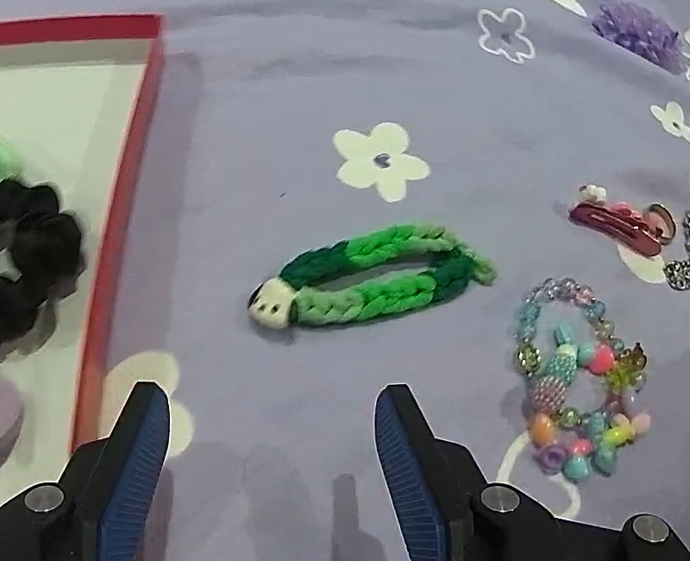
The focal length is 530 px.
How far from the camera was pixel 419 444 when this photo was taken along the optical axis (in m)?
0.096

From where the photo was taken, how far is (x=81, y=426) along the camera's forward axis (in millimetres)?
135

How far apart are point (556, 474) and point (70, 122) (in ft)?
0.826

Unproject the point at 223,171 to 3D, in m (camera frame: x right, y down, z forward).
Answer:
(-0.050, -0.045, 0.213)

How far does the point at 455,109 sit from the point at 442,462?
209mm

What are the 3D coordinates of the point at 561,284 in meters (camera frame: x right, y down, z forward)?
(0.096, 0.002, 0.222)

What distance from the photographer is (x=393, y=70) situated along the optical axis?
0.855ft

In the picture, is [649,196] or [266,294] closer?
[266,294]

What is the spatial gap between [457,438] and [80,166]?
18.5 centimetres

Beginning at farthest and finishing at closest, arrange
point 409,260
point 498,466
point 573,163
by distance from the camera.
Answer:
point 573,163 → point 409,260 → point 498,466

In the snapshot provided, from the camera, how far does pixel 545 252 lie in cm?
22.9

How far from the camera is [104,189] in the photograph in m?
0.199

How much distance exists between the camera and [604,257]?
9.37 inches

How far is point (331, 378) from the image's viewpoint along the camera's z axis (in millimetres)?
179

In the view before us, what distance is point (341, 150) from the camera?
23.0cm

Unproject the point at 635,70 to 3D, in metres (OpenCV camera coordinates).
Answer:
(0.212, -0.144, 0.318)

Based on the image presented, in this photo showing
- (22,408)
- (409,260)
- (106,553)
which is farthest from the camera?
(409,260)

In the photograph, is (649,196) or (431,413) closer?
(431,413)

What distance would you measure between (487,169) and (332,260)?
101 mm

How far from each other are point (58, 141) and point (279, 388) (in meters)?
0.148

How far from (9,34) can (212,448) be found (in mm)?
227

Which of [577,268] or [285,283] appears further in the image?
[577,268]

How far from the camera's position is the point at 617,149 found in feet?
0.917
